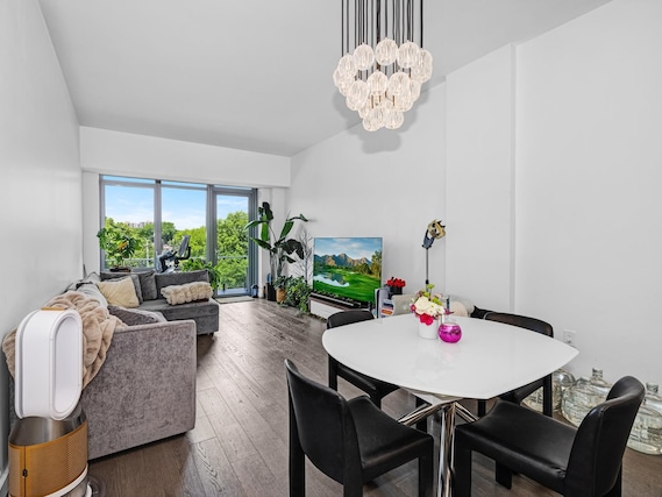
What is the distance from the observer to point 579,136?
8.82 feet

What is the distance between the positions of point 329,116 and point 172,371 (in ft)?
12.6

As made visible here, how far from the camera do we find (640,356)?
2409mm

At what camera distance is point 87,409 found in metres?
1.83

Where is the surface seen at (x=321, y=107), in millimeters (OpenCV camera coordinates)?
(-129, -1848, 4358)

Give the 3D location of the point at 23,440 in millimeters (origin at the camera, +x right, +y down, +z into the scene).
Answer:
(-1274, 796, 1337)

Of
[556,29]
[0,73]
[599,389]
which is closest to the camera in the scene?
[0,73]

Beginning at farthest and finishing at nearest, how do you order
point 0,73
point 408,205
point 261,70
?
point 408,205
point 261,70
point 0,73

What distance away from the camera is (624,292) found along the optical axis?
2.48 m

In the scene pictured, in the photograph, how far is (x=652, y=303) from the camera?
2359 mm

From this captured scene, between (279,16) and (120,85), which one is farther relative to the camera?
(120,85)

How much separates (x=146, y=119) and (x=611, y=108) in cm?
519

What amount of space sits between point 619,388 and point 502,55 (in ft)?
9.68

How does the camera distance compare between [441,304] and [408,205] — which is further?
[408,205]

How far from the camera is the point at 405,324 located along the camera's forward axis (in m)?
2.08

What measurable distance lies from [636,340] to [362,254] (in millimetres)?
2801

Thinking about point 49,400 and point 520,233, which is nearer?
point 49,400

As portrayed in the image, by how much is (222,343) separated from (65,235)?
2134 millimetres

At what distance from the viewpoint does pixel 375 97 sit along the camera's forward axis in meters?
2.00

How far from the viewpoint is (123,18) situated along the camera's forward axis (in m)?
2.54

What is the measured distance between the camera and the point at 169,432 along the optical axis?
208 centimetres

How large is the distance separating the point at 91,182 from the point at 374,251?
15.9 feet

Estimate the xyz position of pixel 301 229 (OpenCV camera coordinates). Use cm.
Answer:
(-59, -37, 663)
